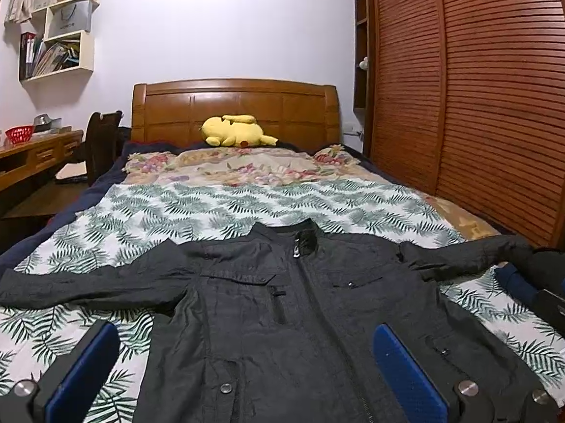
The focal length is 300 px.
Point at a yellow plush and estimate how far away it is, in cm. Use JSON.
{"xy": [235, 130], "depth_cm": 177.3}
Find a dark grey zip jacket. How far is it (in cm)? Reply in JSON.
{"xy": [289, 342], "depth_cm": 39.8}
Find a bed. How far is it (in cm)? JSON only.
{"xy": [250, 209], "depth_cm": 96.9}
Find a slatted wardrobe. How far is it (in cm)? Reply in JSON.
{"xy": [486, 81], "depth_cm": 73.0}
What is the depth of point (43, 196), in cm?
134.6
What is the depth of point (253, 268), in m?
0.61
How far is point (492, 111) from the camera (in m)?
0.74
